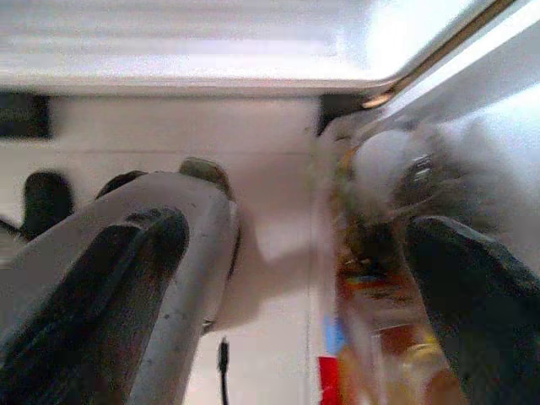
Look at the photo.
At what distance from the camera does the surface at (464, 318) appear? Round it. Approximately 0.08m.
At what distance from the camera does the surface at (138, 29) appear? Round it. Approximately 0.42m.
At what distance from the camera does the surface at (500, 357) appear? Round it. Approximately 0.07m.
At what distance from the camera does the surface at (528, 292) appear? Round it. Approximately 0.06m.
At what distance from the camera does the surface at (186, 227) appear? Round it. Approximately 0.11m.
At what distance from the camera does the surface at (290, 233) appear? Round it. Approximately 0.57m.
